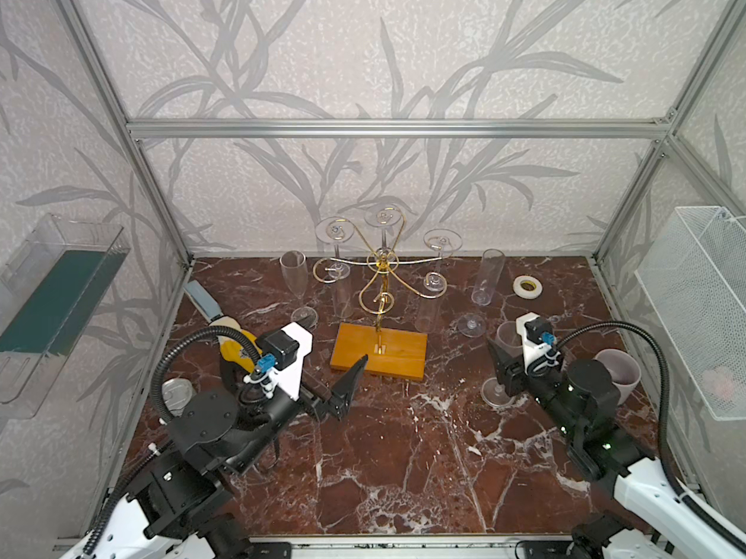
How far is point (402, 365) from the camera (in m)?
0.99
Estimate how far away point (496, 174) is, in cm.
109.3
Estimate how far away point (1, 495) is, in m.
0.67
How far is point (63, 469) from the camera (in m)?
0.80
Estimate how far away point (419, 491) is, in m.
0.84
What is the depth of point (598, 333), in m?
1.08
